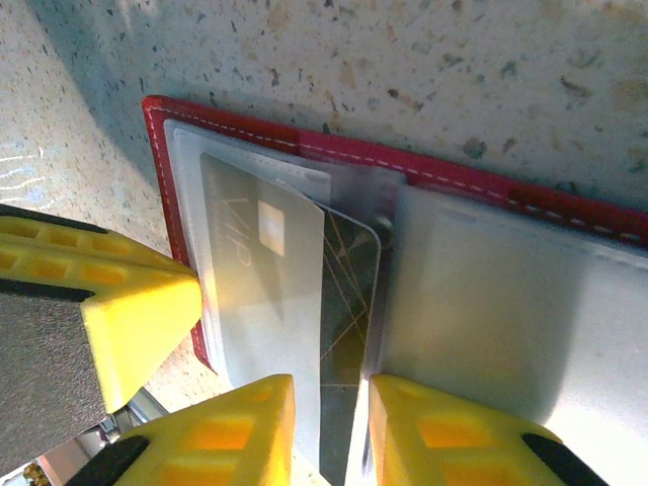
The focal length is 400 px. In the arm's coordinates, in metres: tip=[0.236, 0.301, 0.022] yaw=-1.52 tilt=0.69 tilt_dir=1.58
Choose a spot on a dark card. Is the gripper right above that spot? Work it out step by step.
Dark card: pixel (348, 293)
Where the gripper would land: (345, 381)
Error right in the picture ≈ 0.001 m
Error up in the picture ≈ 0.026 m
Picture right, in the arm's axes = (cos(yaw), sin(yaw)) = (cos(-1.52), sin(-1.52)) = (0.051, -0.999)
Picture up, in the arm's axes = (-sin(yaw), cos(yaw)) = (0.999, 0.051)
Move = error right · picture right + error up · picture up = 0.001 · (0.051, -0.999) + 0.026 · (0.999, 0.051) = (0.026, 0.000) m
New position = tip + move = (0.236, 0.301) + (0.026, 0.000) = (0.262, 0.301) m
Distance to move = √(0.026² + 0.000²) = 0.026 m
Lined up (within 0.02 m)? 0.026 ≥ 0.02, so no
